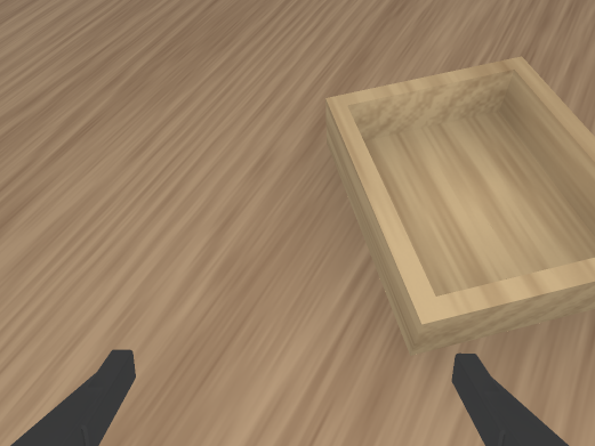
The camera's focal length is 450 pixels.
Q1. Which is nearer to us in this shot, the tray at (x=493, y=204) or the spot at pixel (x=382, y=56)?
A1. the tray at (x=493, y=204)

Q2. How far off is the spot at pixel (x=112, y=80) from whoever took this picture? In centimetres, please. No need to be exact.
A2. It's roughly 24 centimetres from the lens.

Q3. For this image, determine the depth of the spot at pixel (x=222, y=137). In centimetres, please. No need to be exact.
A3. Approximately 21 centimetres.

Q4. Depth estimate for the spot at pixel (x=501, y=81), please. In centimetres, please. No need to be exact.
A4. It's about 19 centimetres away.

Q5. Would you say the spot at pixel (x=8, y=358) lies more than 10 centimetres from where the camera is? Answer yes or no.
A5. yes

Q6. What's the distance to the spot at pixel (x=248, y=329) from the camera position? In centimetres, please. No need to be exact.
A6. About 15 centimetres.

